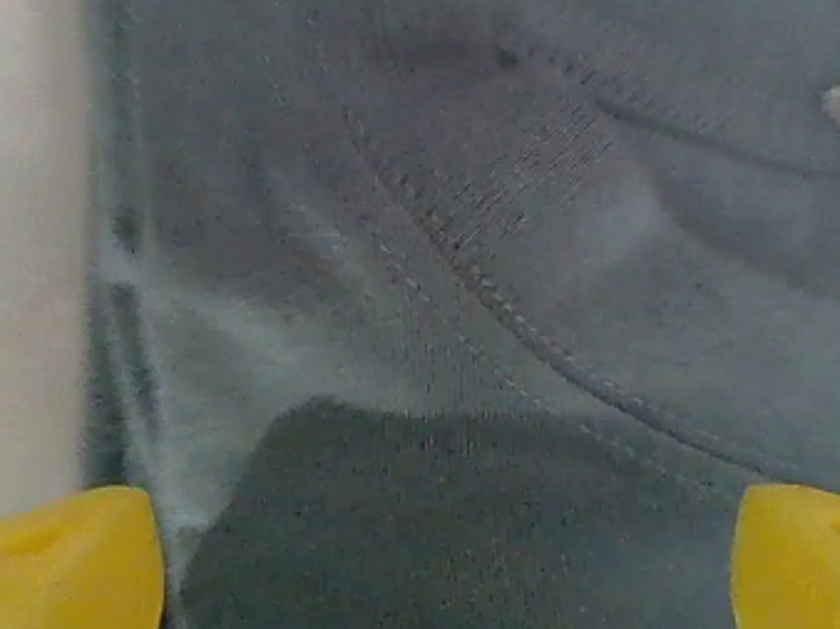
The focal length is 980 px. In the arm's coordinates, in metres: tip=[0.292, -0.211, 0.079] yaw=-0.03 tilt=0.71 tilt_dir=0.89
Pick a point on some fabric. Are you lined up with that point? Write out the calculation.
Fabric: at (456, 324)
Going straight down, the gripper lands at: (316, 470)
Offset right in the image: about 0.015 m
Offset up in the image: about 0.018 m
Image right, in the arm's axes = (cos(yaw), sin(yaw)) = (cos(-0.03), sin(-0.03)) = (1.000, -0.030)
Image up, in the arm's axes = (-sin(yaw), cos(yaw)) = (0.030, 1.000)
Move = offset right * image right + offset up * image up = 0.015 * (1.000, -0.030) + 0.018 * (0.030, 1.000) = (0.016, 0.018) m
Goal = tip + move = (0.292, -0.211) + (0.016, 0.018) = (0.308, -0.193) m
Length of the move = sqrt(0.016^2 + 0.018^2) = 0.024 m
Lined up (within 0.02 m)? 0.024 >= 0.02, so no
